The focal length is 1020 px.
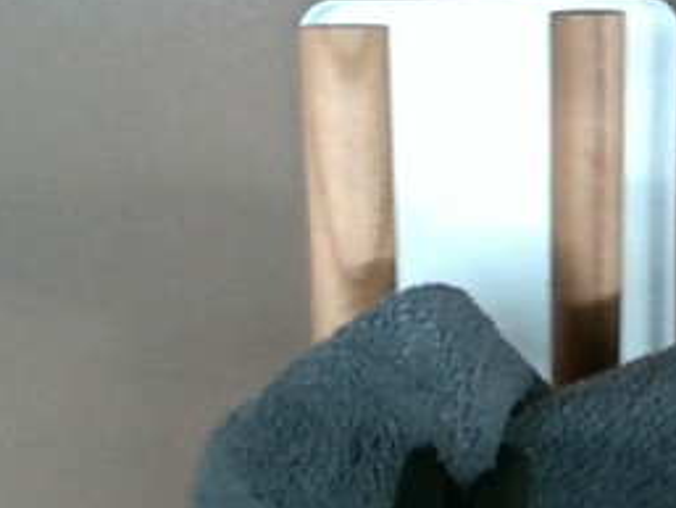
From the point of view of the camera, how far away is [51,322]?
1.102ft

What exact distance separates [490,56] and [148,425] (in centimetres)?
15.9

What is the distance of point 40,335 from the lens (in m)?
0.338

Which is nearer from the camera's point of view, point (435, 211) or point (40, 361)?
point (435, 211)

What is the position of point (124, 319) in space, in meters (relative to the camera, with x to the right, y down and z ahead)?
(-0.063, 0.019, 0.330)

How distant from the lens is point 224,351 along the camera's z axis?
12.86 inches

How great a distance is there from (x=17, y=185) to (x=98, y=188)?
0.082 feet

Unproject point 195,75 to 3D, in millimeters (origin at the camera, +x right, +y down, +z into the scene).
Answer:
(-40, -52, 304)

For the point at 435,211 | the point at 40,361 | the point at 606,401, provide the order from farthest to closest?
1. the point at 40,361
2. the point at 435,211
3. the point at 606,401

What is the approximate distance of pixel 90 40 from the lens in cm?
30.8

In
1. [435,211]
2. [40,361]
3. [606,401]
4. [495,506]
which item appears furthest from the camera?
[40,361]

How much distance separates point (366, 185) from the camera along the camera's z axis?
176 mm

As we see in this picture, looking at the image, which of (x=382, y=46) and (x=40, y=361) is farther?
(x=40, y=361)

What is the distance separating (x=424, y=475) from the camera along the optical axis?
0.155 meters

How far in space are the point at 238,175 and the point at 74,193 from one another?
5.0 centimetres

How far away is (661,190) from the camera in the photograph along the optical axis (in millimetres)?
278

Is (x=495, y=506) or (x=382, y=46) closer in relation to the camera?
(x=495, y=506)

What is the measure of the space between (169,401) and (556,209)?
17.9 centimetres

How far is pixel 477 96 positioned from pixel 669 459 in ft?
0.461

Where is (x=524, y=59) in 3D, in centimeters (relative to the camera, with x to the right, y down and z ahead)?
(5.1, -5.3, 27.2)

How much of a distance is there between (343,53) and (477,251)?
0.132 meters

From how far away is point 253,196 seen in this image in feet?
1.019

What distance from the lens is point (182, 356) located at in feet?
1.083
